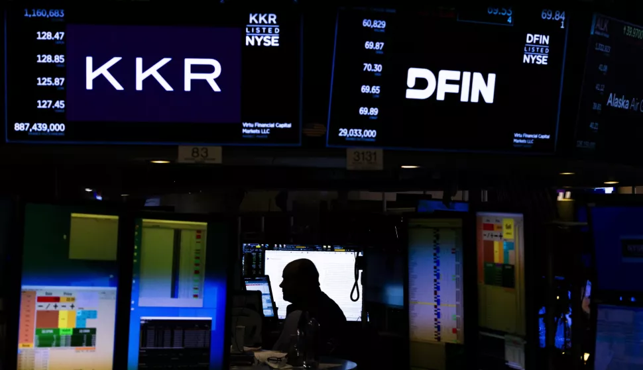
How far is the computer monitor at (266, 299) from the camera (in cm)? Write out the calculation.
Opposite edges: (255, 276), (265, 317)
True span: about 39.4 cm
Apparent span = sqrt((265 - 255)^2 + (317 - 276)^2) = 42 px
Focal length: about 720 px
Distance from the camera = focal length * true span / apparent span = 720 * 39.4 / 42 = 675.4 cm
